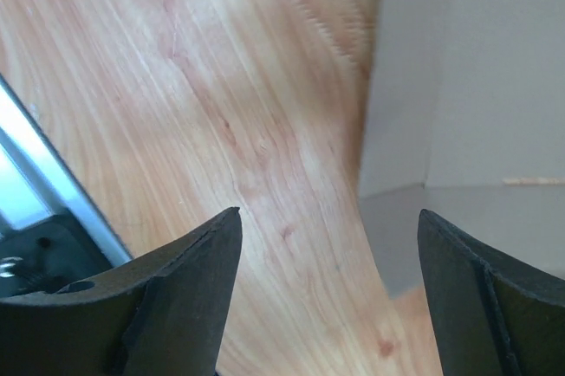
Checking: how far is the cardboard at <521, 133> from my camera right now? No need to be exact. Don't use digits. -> twenty-five centimetres
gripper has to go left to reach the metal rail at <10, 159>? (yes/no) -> yes
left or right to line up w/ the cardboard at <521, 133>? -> right
